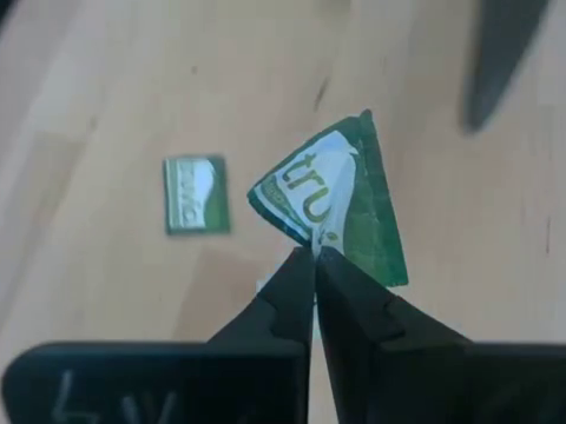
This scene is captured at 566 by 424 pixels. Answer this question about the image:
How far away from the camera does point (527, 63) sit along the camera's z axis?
0.273 m

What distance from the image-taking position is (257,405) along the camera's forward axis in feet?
0.117

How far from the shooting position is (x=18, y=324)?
0.212 m

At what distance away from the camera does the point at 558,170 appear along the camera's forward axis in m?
0.253

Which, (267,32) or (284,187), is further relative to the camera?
(267,32)

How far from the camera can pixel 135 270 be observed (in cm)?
22.3

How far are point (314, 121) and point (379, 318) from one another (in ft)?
0.657

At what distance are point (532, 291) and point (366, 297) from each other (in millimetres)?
205

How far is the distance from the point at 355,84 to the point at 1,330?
0.264m

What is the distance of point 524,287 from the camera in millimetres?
232

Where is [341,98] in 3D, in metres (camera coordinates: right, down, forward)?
(0.039, -0.077, 0.259)

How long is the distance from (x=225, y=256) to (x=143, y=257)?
4.9 centimetres

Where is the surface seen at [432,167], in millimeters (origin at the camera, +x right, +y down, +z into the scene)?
(96, -29, 249)

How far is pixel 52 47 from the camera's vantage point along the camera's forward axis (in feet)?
0.851

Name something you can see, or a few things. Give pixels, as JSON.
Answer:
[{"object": "green-and-white Truvia sachet", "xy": [340, 194]}]

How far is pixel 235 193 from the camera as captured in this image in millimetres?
238

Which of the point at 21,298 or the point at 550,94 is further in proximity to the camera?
the point at 550,94

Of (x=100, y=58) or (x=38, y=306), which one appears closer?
(x=38, y=306)
